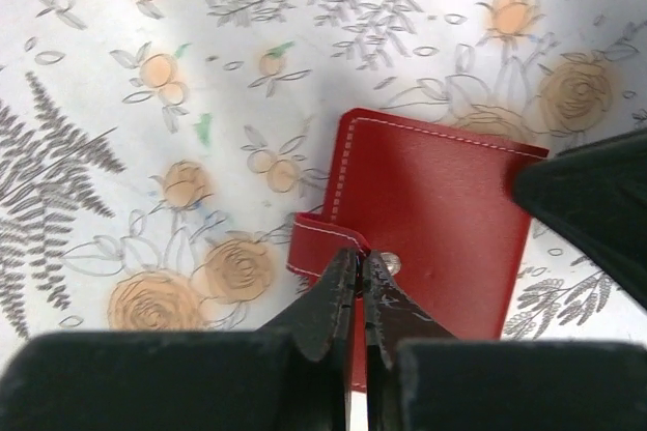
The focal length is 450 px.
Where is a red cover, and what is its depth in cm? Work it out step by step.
Pixel: (419, 204)
Opposite edges: (326, 197), (522, 248)
Apparent size = √((522 − 326)² + (248 − 197)²) = 203 px
Real size ≈ 7.6 cm
Distance from the camera = focal length × real size ÷ apparent size = 450 × 7.6 ÷ 203 = 16.8 cm
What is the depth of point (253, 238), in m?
0.177
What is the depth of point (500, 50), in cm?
16.4
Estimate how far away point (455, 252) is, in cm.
16.8
